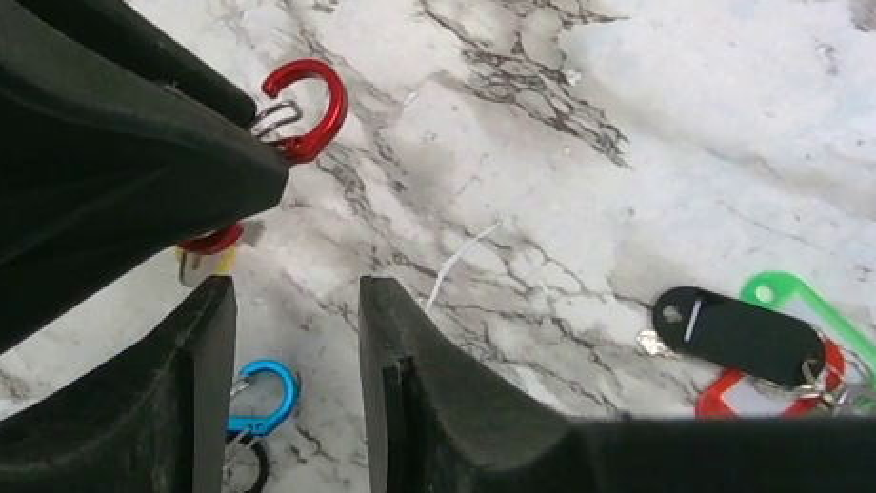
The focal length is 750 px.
[request] how far do the fingers have to go forward to get to the blue clip @ (261,396)
Use cm.
[reply] 2.7 centimetres
[request] Which side would I find the dark clip @ (240,476) on relative to my fingers, left or right?
[reply] left
[request] Left or right: where is the blue clip @ (261,396) relative to the jaws?
[reply] left
